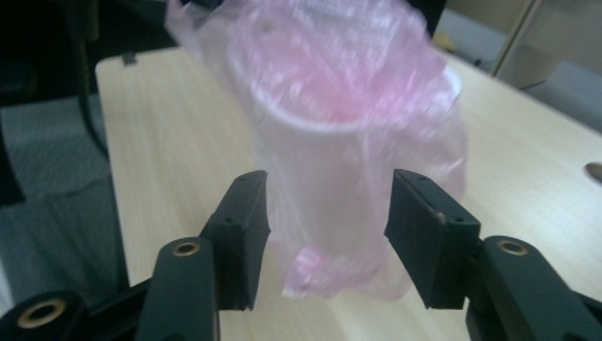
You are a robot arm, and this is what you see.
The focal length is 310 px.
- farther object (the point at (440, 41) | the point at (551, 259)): the point at (440, 41)
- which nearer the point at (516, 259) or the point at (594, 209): the point at (516, 259)
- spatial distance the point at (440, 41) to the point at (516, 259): 2.460 meters
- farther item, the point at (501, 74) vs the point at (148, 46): the point at (501, 74)
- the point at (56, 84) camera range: 1.180 meters
